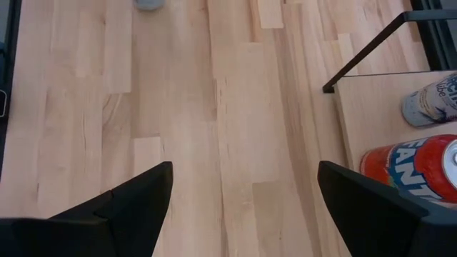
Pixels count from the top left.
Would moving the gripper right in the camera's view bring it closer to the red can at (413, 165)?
yes

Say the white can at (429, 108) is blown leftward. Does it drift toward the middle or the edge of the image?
the middle

